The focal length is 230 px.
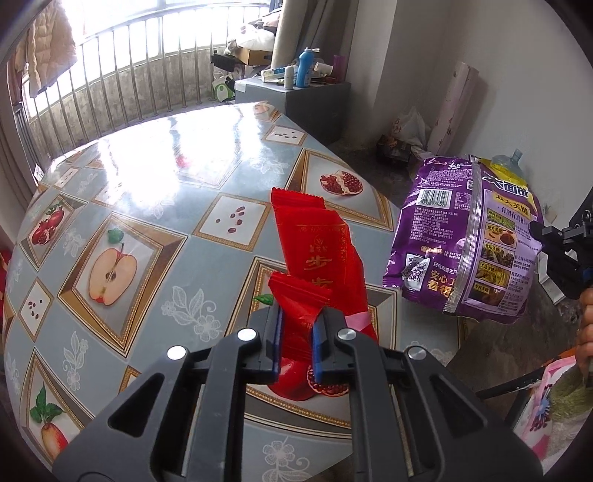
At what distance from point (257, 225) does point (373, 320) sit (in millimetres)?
142

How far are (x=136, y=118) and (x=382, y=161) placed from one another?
6.949 feet

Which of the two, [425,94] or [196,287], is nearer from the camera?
[196,287]

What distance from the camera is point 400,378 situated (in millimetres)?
60

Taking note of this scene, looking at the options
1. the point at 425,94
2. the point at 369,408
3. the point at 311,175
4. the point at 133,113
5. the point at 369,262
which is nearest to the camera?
the point at 369,408

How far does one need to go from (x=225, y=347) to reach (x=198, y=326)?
0.108 metres

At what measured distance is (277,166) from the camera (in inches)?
11.66

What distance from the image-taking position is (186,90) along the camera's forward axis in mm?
1614

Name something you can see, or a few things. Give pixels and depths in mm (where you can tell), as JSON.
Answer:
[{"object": "large purple snack bag", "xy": [467, 241], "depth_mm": 150}, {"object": "fruit-patterned tablecloth", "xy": [148, 192], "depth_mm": 245}, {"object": "grey cabinet", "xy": [296, 100], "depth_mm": 850}, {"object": "window railing", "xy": [122, 85]}, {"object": "red snack wrapper", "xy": [315, 252], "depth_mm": 107}]

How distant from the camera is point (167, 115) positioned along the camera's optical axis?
1.573m

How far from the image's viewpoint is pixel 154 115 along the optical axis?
5.200 feet

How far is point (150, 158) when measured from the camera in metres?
0.297

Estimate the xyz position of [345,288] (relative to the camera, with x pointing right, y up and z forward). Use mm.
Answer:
(24, -26, 110)

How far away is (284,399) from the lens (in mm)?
128

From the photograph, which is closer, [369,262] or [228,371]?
[228,371]

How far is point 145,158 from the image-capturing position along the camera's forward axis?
0.298m

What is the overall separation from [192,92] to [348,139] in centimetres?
154.2

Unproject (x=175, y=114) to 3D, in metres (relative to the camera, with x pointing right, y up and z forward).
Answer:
(-1.086, 1.080, 1.586)
